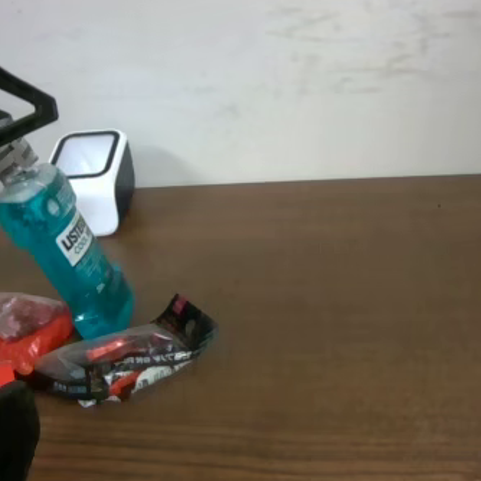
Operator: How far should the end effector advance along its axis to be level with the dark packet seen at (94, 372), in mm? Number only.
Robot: 170
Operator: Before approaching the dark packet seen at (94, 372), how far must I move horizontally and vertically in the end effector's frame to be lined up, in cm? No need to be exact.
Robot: left by 11 / down by 14
